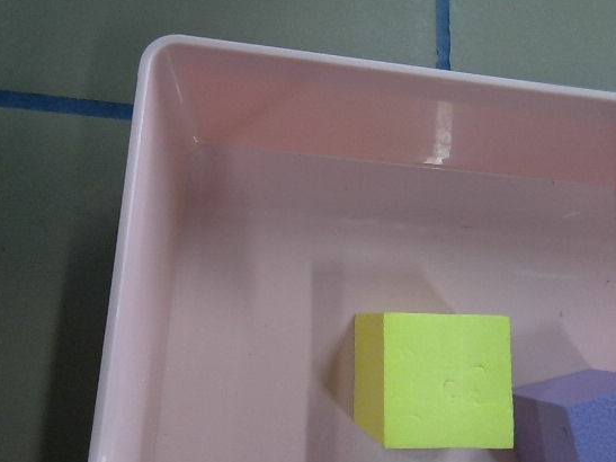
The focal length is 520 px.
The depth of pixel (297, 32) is 33.6 centimetres.
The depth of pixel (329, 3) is 34.2 centimetres.
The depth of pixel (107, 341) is 19.3 centimetres.
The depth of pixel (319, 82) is 23.9 centimetres.
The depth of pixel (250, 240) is 30.6 centimetres.
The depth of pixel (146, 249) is 22.4 centimetres.
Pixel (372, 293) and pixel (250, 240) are 7.8 centimetres apart.
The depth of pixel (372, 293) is 31.1 centimetres.
